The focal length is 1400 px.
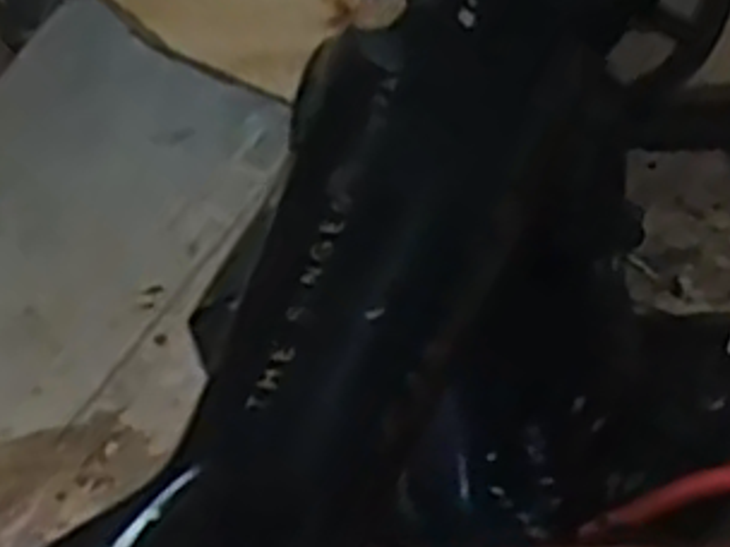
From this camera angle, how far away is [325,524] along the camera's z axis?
30.0cm

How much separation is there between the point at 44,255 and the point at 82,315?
51 mm

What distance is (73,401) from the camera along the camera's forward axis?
0.570 m

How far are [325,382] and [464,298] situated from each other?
1.88 inches

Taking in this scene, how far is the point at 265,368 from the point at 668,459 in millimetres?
207

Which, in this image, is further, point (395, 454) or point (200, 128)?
point (200, 128)

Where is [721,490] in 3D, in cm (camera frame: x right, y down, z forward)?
(11.9, 7.3, 45.8)

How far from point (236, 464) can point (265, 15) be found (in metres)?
0.349

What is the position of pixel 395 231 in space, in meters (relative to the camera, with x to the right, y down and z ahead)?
(0.007, -0.010, 0.343)

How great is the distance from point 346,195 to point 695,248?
0.258m

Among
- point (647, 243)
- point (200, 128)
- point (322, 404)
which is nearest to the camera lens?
point (322, 404)

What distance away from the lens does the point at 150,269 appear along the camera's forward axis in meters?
0.624

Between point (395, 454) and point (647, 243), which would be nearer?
point (395, 454)

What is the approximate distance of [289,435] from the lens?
1.005ft

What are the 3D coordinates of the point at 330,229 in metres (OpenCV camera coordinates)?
(-0.008, -0.011, 0.339)

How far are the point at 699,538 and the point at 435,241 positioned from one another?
0.560 feet

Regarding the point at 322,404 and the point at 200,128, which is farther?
the point at 200,128

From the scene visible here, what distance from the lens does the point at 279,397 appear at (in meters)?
0.313

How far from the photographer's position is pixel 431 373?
334mm

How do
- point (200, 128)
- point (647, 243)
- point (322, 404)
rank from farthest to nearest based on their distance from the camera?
point (200, 128) → point (647, 243) → point (322, 404)

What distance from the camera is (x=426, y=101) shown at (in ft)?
1.198

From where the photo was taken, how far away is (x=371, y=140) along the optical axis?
0.354m

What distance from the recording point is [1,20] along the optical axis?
38.79 inches
